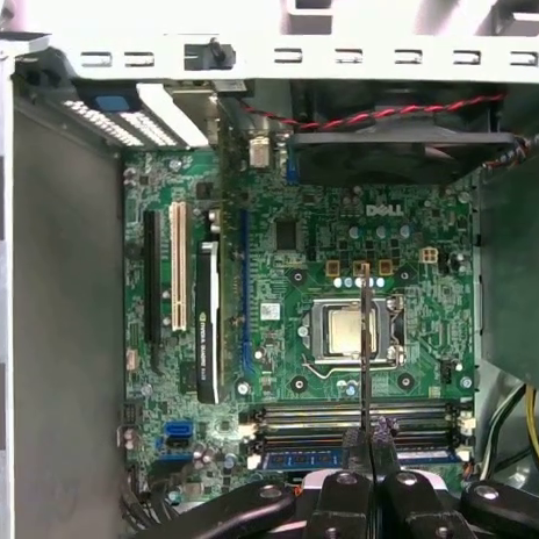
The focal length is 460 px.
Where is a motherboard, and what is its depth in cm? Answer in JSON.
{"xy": [249, 259], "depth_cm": 32.0}
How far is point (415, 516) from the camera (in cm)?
9.6
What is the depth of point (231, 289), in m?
0.270
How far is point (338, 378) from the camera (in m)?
0.325
